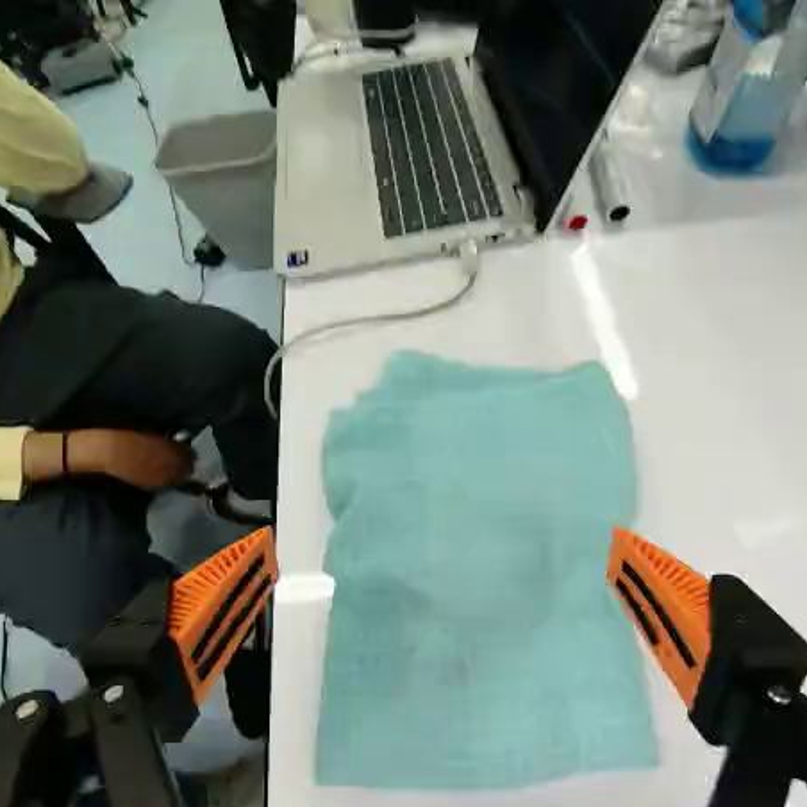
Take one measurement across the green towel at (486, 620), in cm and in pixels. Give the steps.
Actual size ≈ 23.2 cm
Edges: (486, 368), (486, 788)
Size in pixels = 788 - 368 = 420 px
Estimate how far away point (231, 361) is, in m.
0.560
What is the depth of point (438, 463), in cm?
26.2
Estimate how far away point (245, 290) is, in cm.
145.7
